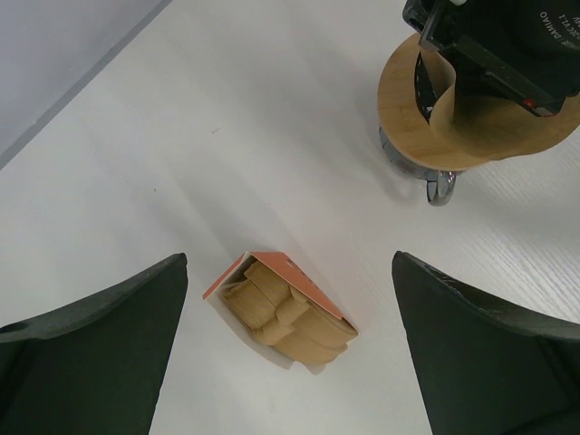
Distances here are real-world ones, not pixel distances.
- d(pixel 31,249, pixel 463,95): 54.6 cm
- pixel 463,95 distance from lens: 24.7 cm
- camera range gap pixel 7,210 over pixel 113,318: 40.1 cm
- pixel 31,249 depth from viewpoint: 47.9 cm
